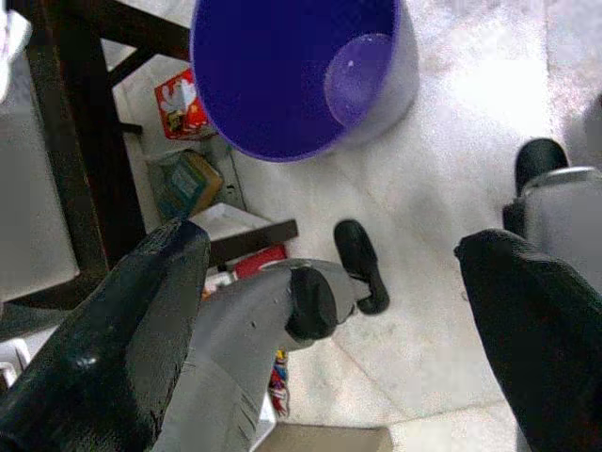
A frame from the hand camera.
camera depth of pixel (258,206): 808 mm
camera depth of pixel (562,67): 533 mm
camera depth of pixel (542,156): 553 mm
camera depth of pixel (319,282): 407 mm
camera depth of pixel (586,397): 61 mm
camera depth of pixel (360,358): 741 mm
